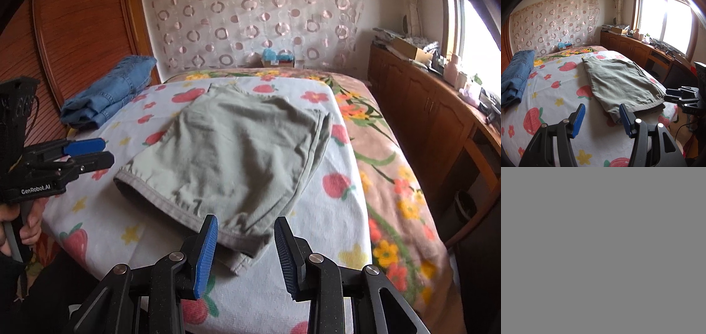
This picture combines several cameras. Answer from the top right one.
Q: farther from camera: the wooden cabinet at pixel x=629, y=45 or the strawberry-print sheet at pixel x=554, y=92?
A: The farther one is the wooden cabinet.
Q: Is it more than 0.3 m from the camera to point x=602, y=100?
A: No.
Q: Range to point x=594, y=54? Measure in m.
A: Point x=594, y=54 sits about 0.395 m away.
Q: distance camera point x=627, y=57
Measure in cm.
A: Point x=627, y=57 sits about 148.8 cm away.
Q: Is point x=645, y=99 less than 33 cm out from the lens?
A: Yes.
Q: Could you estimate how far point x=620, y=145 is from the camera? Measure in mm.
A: The depth is 117 mm.
